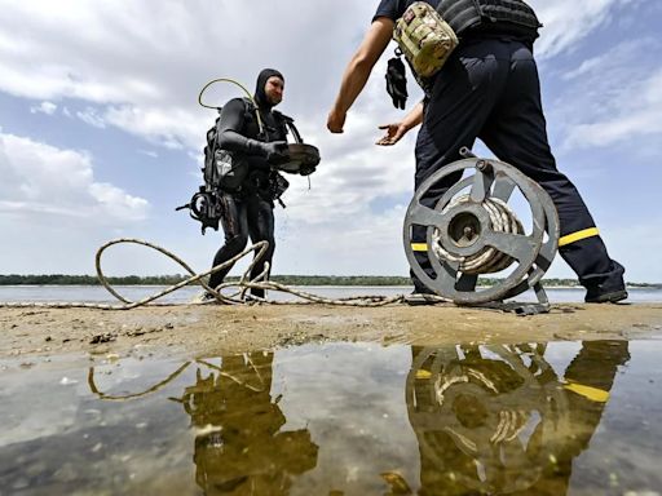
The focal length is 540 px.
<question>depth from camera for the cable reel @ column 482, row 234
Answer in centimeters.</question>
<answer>Roughly 181.9 cm.</answer>
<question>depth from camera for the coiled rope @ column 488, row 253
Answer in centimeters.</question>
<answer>Roughly 181.1 cm.</answer>
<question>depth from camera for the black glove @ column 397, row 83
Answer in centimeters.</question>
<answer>Roughly 218.4 cm.</answer>
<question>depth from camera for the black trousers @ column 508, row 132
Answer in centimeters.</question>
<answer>Roughly 204.8 cm.</answer>
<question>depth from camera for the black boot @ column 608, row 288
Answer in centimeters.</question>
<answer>Roughly 196.5 cm.</answer>
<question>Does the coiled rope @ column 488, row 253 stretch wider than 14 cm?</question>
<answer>Yes.</answer>
